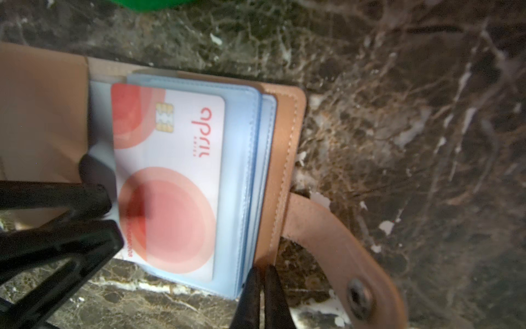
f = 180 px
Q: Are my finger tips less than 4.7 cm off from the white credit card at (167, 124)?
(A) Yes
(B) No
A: (B) No
